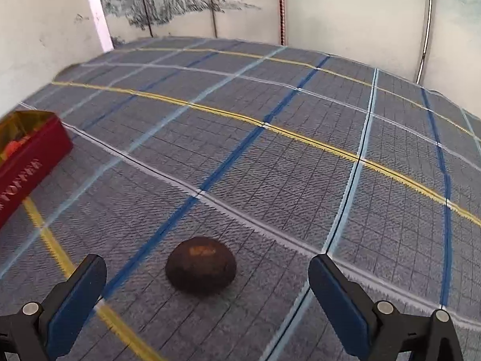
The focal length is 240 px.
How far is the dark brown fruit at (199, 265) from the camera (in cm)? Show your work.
True size ~ 3.8 cm
Edge pixels: (170, 253), (233, 280)
Apparent size = sqrt((233 - 170)**2 + (280 - 253)**2) = 69 px
Distance from the camera = focal length * true size / apparent size = 240 * 3.8 / 69 = 13.2 cm
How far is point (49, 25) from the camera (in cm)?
117.9
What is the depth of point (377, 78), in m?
0.33
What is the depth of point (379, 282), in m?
0.12
